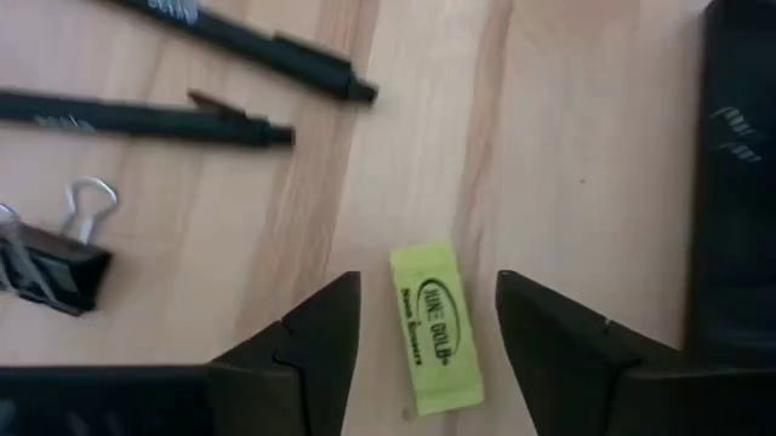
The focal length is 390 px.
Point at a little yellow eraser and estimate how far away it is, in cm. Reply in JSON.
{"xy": [433, 326], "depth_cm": 11.9}
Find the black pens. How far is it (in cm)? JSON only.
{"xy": [144, 119], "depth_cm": 12.3}
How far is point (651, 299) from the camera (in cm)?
12.2
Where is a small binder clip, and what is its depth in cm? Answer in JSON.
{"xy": [50, 262], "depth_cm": 10.8}
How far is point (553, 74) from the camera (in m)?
0.134
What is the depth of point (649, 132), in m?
0.131
